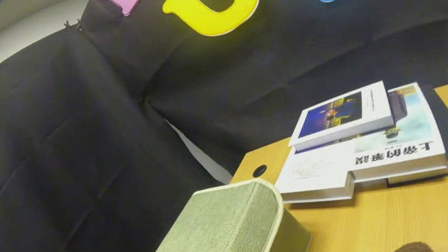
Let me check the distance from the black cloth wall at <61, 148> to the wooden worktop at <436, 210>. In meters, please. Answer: 1.231 m
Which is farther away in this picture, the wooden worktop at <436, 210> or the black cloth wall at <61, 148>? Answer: The black cloth wall
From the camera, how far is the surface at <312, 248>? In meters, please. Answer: 0.306 m
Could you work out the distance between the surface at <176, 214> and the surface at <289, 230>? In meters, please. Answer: 0.824 m
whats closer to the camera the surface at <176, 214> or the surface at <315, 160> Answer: The surface at <315, 160>
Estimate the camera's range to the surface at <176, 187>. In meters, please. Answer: 1.052 m
